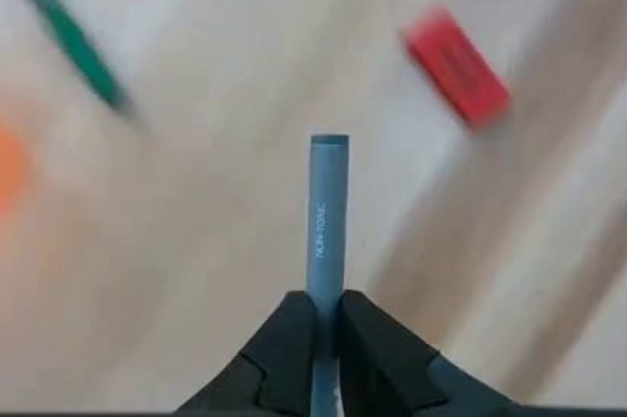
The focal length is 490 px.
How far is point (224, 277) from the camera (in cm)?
21.2
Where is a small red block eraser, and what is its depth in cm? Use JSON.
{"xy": [457, 69], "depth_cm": 21.4}
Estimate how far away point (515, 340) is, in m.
0.211
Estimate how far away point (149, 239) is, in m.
0.213
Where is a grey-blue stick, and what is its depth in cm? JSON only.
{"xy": [329, 145], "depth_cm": 9.4}
